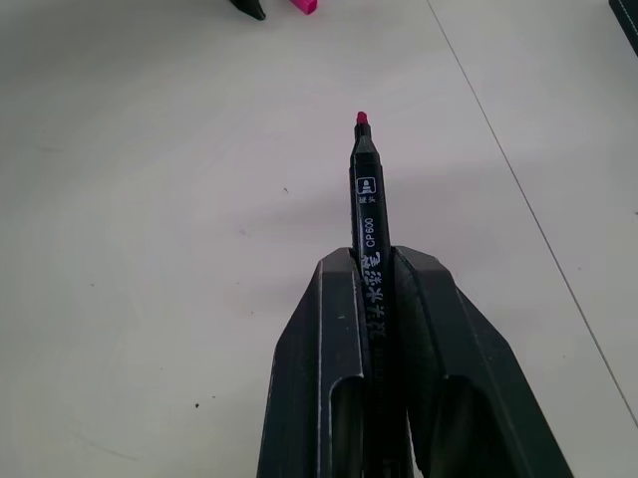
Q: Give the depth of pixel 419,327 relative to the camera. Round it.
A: 7 cm
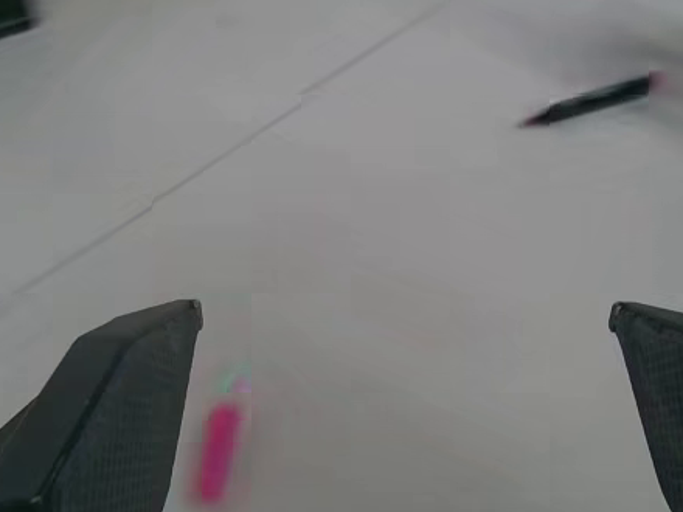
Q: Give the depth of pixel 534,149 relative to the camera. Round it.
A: 32 cm
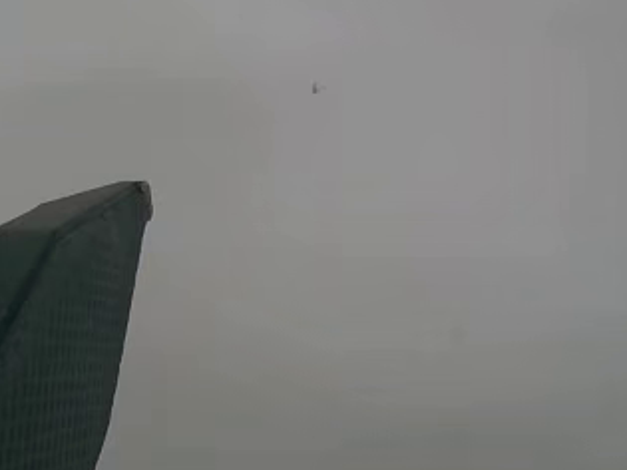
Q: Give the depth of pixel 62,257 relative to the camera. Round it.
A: 8 cm
